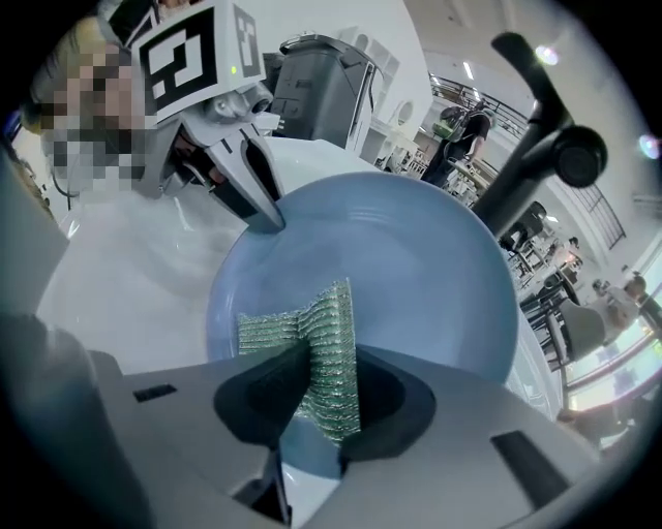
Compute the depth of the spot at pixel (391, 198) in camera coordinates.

Its depth is about 12.2 cm.

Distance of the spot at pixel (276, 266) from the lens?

The camera is 15.9 cm from the spot at pixel (276, 266).

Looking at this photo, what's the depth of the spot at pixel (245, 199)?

11.2 cm.

